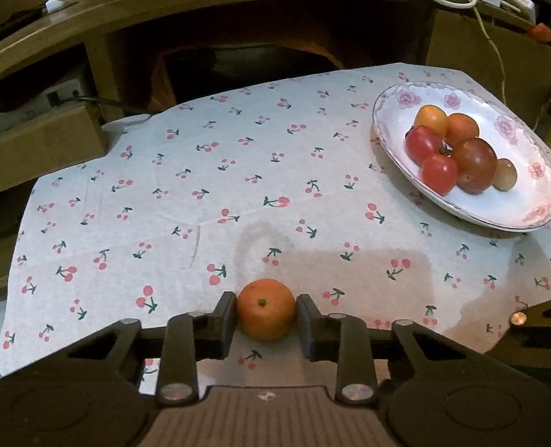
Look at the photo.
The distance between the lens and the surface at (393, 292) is 0.170 meters.
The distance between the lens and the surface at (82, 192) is 0.221 meters.
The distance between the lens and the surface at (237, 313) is 0.145 meters.
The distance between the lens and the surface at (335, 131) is 0.258 meters.
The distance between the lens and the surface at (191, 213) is 0.205 meters.
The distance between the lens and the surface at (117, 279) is 0.173 meters.
